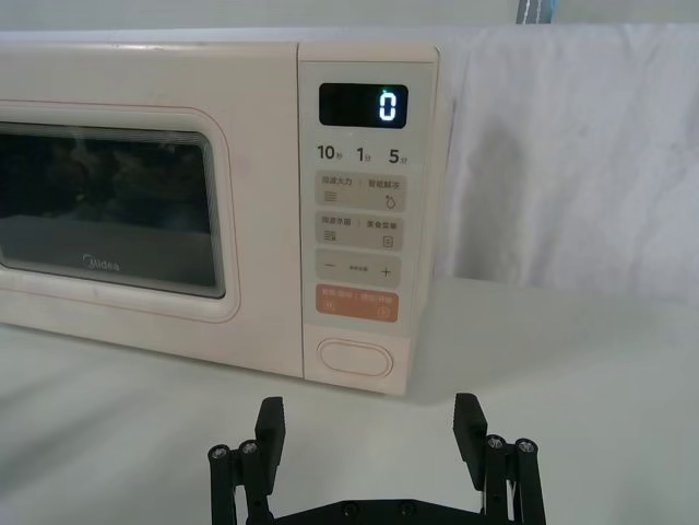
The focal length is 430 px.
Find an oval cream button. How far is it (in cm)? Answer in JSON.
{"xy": [369, 360], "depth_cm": 31.8}
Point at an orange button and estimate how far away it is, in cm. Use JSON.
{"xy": [372, 305], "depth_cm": 29.9}
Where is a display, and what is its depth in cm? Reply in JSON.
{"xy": [347, 104], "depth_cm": 25.1}
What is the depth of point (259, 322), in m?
0.329
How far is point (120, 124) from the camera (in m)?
0.289
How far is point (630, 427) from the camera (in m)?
0.323
